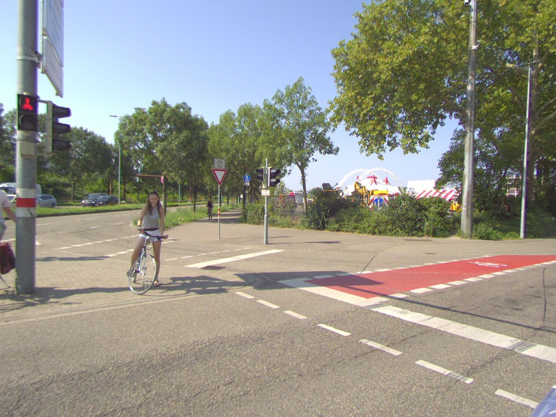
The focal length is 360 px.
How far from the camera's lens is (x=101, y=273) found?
25.1 feet

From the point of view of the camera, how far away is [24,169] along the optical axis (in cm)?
4748

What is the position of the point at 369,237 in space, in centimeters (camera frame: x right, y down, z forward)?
(423, 131, 1680)

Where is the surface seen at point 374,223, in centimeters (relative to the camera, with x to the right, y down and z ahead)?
(499, 76, 1875)

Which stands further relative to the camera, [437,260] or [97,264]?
[437,260]

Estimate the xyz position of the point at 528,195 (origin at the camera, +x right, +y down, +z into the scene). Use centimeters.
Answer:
(1516, -78, 2201)

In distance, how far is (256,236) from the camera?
17.0m

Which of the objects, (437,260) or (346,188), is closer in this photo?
(437,260)

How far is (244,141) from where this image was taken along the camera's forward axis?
103ft

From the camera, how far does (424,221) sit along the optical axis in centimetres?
1817

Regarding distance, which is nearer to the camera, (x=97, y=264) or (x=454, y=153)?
(x=97, y=264)

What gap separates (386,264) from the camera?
987 cm

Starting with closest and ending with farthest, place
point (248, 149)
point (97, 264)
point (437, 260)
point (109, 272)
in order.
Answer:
1. point (109, 272)
2. point (97, 264)
3. point (437, 260)
4. point (248, 149)

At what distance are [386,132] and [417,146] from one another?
6.18ft

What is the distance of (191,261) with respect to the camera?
372 inches

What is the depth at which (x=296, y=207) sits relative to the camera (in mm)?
23687

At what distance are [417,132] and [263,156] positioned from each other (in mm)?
8540

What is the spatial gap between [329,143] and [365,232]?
5351 mm

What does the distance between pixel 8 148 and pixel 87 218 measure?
29.8 metres

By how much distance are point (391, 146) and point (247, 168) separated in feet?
47.0

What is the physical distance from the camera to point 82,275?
293 inches

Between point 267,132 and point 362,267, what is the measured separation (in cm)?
1214

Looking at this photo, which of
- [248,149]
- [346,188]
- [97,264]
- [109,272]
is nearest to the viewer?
[109,272]
